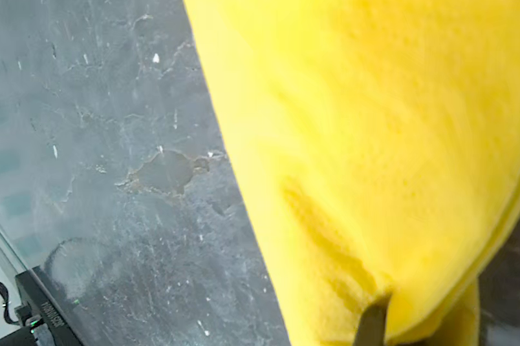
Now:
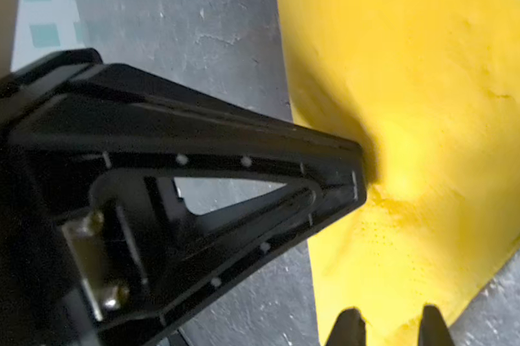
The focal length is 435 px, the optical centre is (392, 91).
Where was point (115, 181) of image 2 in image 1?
moved
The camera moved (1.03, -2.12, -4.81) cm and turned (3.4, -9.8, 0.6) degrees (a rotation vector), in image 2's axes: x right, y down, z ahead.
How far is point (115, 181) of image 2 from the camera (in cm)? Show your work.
In image 1: it moved, so can't triangulate
Estimated depth: about 10.2 cm
